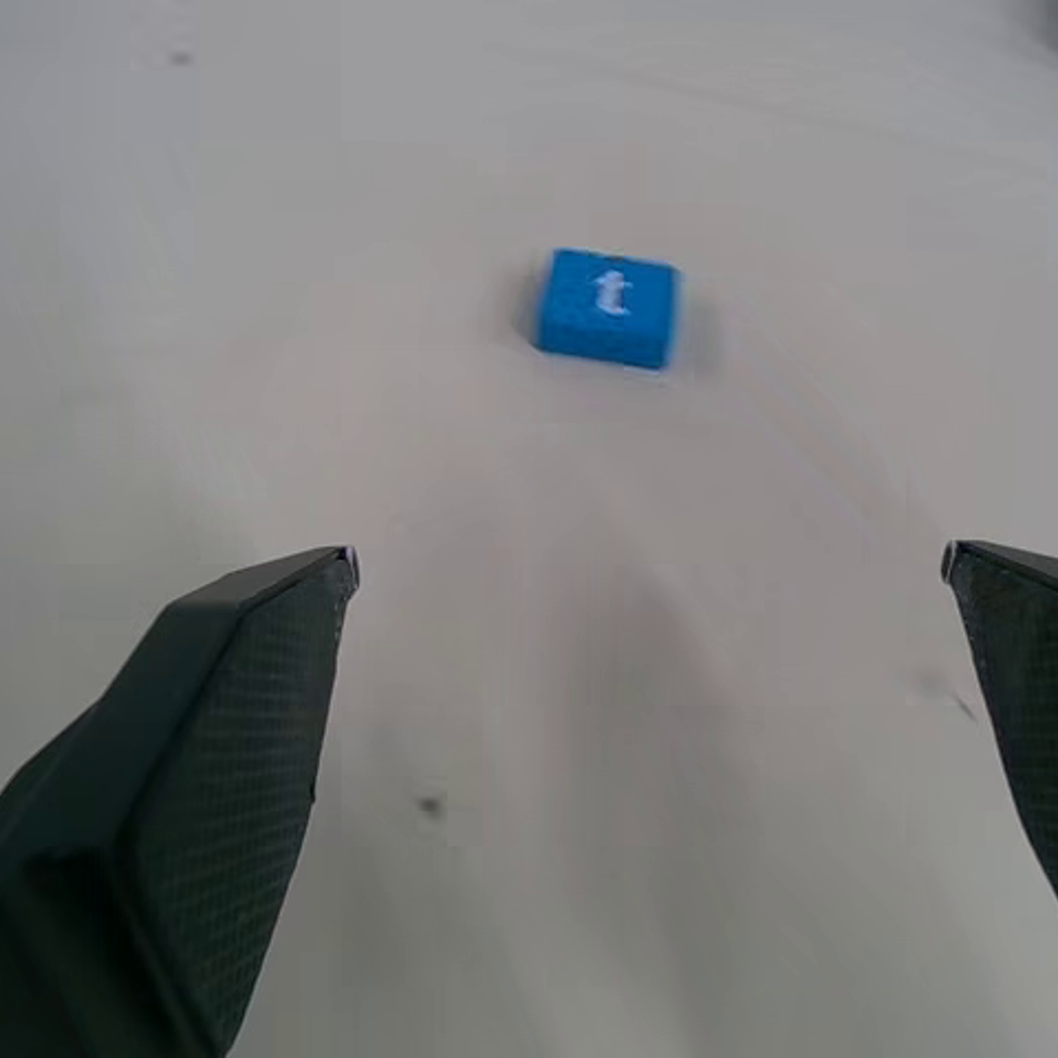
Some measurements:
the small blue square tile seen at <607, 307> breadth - 27 mm.
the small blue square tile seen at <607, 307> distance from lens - 181 mm.
